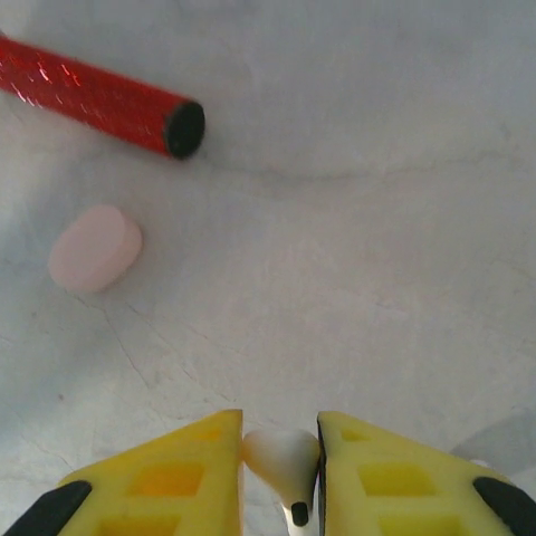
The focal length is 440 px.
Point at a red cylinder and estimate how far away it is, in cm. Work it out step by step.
Position in the image: (78, 84)
Edges: (61, 114), (81, 63)
Apparent size = √((81 − 61)² + (114 − 63)²) = 55 px
True size ≈ 3.6 cm
Distance from the camera = focal length × true size / apparent size = 440 × 3.6 / 55 = 28.8 cm
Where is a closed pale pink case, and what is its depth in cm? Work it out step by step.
Position in the image: (95, 248)
Edges: (61, 286), (128, 218)
Apparent size = √((128 − 61)² + (286 − 218)²) = 95 px
True size ≈ 5.8 cm
Distance from the camera = focal length × true size / apparent size = 440 × 5.8 / 95 = 26.9 cm
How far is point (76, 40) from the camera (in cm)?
35.3
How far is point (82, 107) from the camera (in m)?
0.286
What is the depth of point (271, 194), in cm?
26.7
